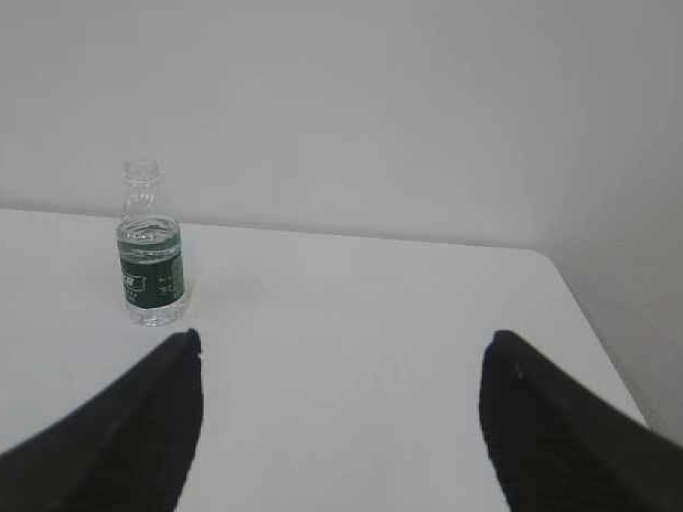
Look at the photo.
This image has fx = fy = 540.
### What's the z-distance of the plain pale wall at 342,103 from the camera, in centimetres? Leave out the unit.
67.8

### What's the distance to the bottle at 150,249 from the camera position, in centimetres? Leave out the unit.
52.5

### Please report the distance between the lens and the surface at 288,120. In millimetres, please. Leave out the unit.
693

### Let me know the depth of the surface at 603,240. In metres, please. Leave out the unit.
0.777

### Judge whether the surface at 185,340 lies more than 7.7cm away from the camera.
Yes

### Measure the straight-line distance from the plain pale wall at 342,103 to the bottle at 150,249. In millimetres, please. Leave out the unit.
305

